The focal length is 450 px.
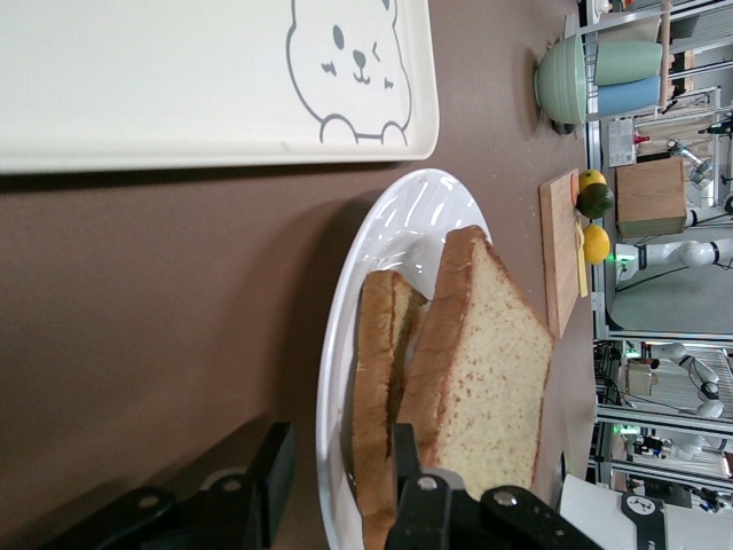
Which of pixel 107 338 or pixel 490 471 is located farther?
pixel 490 471

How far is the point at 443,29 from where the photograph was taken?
0.334m

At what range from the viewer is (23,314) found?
10.3cm

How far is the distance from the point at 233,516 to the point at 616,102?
1015 millimetres

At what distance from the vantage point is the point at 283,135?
6.97 inches

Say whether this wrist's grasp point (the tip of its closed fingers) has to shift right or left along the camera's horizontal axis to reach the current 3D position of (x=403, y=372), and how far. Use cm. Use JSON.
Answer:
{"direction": "right", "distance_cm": 2.6}

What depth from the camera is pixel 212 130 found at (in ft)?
0.485

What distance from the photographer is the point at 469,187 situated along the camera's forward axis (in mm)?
374

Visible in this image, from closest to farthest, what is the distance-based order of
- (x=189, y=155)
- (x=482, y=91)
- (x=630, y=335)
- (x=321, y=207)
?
(x=189, y=155) < (x=321, y=207) < (x=482, y=91) < (x=630, y=335)

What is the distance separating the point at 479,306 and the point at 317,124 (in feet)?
0.363

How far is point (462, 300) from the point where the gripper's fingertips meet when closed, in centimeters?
8.2

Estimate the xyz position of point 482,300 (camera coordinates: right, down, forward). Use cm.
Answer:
(5.4, 1.0, 21.1)

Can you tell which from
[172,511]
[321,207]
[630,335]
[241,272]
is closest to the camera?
[172,511]

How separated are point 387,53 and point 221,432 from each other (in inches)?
8.51

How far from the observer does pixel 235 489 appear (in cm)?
11.5

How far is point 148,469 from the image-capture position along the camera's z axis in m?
0.128

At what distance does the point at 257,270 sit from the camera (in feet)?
0.547

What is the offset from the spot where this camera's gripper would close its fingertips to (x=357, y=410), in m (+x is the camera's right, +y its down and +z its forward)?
(0.005, -0.005, 0.031)

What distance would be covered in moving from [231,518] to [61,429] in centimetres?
5.0

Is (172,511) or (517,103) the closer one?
(172,511)

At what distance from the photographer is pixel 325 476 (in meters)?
0.143

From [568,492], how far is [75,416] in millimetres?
777

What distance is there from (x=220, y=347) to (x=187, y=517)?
0.180 feet

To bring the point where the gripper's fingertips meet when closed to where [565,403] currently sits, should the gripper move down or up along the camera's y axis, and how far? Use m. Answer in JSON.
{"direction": "down", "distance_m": 0.161}

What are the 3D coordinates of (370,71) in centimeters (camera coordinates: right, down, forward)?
(0.0, -11.1, 23.5)

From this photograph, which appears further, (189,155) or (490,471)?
(490,471)

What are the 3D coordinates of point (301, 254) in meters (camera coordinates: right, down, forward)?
(-0.029, -0.011, 0.188)
